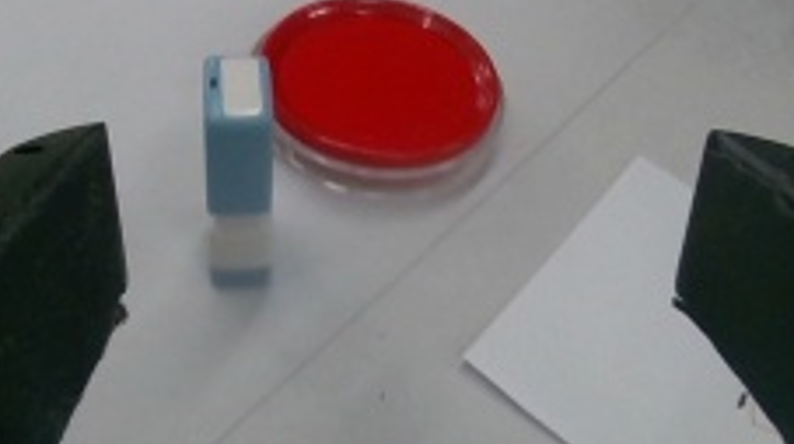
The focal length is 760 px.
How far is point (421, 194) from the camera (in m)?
0.226
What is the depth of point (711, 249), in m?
0.098
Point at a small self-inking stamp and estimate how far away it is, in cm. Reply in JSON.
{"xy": [236, 78], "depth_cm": 16.0}
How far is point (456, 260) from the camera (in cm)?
21.3
